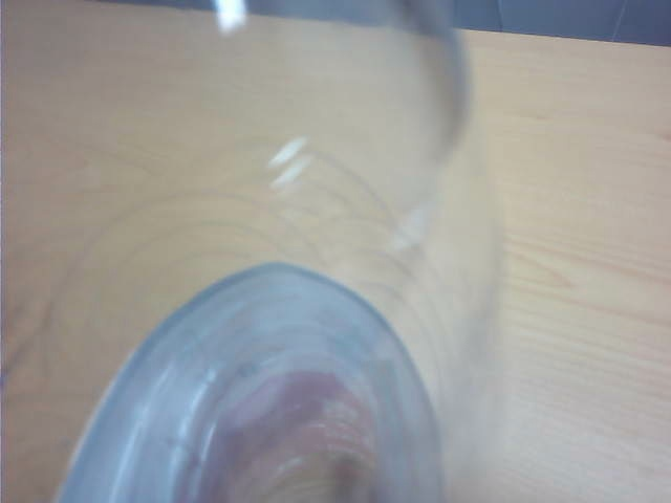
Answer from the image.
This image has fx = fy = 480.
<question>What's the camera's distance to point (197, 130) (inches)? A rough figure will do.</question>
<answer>approximately 16 inches</answer>
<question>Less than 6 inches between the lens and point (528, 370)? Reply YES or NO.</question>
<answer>NO</answer>
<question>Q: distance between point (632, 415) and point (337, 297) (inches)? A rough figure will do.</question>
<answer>approximately 6 inches</answer>
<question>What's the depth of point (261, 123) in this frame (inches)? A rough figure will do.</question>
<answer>approximately 16 inches</answer>
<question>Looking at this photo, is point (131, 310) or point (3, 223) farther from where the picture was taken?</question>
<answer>point (3, 223)</answer>
